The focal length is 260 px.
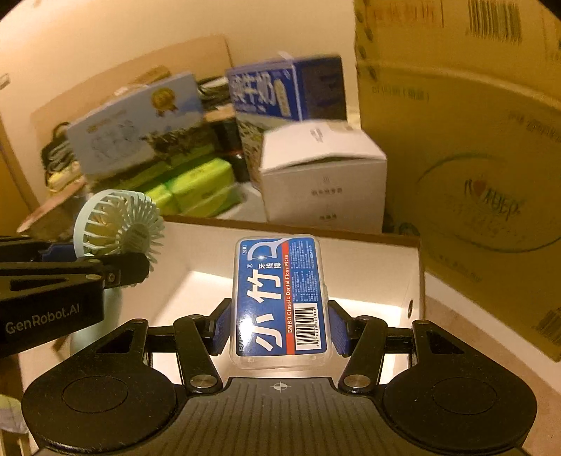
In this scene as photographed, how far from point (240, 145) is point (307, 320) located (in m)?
0.507

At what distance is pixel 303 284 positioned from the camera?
0.135m

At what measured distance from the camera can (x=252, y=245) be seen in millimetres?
152

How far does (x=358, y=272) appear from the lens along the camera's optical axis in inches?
11.18

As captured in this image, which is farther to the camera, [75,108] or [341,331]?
[75,108]

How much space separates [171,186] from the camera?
47.5 cm

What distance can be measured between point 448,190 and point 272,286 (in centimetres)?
24.1

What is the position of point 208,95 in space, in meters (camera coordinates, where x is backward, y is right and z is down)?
(-1.136, -0.358, -0.742)

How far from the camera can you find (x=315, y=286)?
13.4 cm

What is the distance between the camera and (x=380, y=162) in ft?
0.785

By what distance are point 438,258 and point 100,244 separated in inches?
14.55

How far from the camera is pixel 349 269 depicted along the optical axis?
0.288m

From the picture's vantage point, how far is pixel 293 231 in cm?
27.9

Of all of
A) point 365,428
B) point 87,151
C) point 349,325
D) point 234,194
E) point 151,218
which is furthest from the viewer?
point 234,194

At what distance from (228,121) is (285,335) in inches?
20.06

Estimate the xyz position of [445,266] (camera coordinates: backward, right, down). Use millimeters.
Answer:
(-306, 225, 32)

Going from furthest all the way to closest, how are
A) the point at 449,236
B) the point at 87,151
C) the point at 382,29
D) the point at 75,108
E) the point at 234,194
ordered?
the point at 75,108 > the point at 234,194 > the point at 87,151 > the point at 449,236 > the point at 382,29

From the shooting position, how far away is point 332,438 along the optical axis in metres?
0.040

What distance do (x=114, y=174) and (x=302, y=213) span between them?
38.2 centimetres

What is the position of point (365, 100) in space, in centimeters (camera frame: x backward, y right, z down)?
(-28.3, 10.8, -17.9)

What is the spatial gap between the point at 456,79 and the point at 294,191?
0.681 ft

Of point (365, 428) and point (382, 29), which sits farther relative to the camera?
point (382, 29)

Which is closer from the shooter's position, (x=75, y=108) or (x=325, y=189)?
(x=325, y=189)
